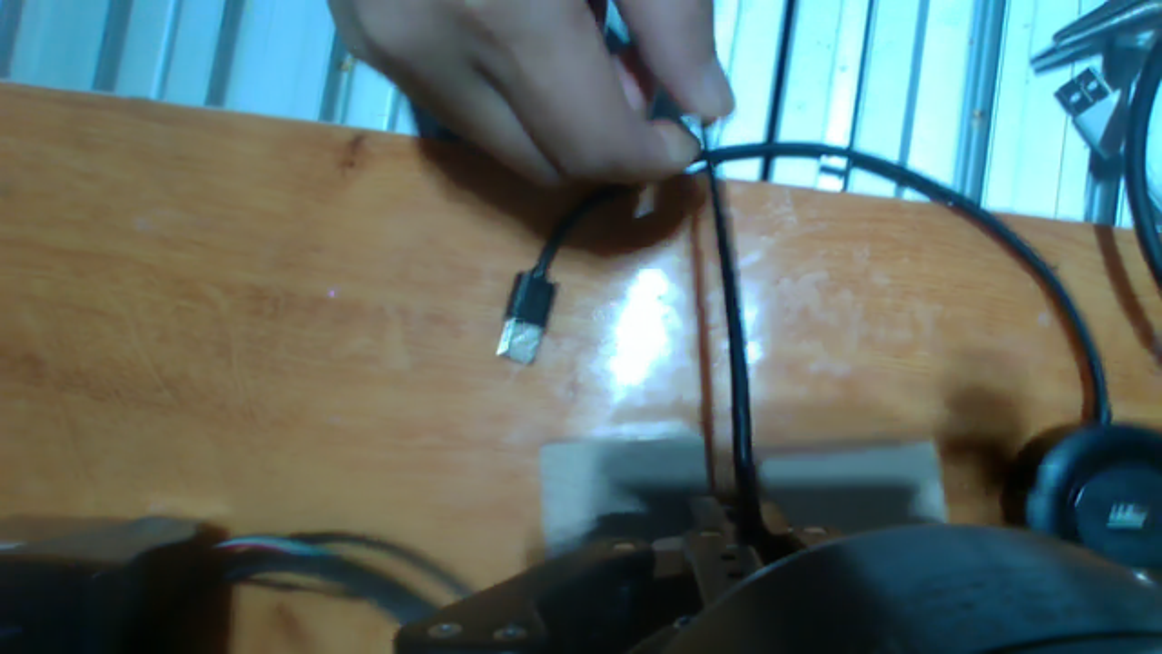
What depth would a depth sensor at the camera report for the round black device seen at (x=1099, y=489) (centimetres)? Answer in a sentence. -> Looking through the camera, the round black device seen at (x=1099, y=489) is about 25.3 centimeters away.
